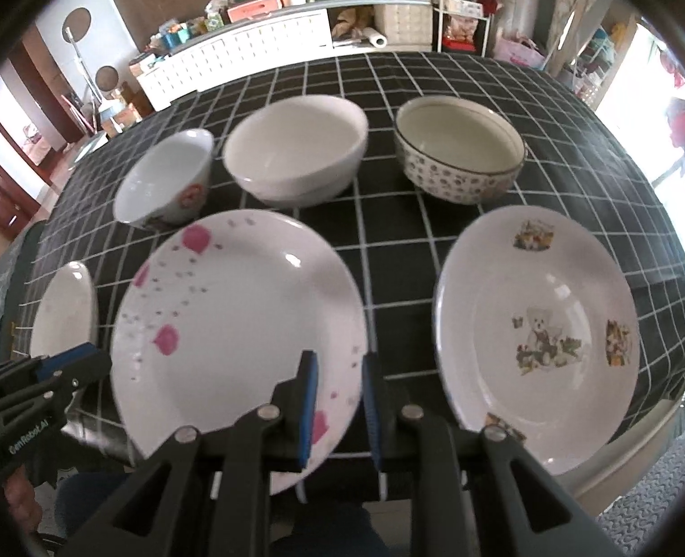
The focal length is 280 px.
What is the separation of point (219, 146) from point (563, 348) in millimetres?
391

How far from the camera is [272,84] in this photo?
340 mm

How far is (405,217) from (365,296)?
0.238 ft

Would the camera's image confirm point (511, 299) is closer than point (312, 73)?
Yes

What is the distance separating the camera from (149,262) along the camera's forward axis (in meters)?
0.17

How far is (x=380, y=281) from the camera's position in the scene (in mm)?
187

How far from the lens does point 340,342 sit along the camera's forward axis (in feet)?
0.50

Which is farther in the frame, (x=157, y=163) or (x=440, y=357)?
(x=157, y=163)

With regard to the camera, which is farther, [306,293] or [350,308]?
[306,293]

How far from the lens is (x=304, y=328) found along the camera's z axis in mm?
170

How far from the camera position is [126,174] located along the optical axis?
30.3 centimetres

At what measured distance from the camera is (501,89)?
0.964 feet

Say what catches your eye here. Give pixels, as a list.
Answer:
- plain white plate [65,312]

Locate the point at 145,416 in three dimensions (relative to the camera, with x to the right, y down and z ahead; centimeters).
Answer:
(-13.7, 9.4, 13.7)

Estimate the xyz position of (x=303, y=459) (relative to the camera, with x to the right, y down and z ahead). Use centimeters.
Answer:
(-1.1, 5.1, 6.5)

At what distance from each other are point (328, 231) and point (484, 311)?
4.98 inches

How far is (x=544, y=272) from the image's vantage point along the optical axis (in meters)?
0.16

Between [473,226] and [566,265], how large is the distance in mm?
93
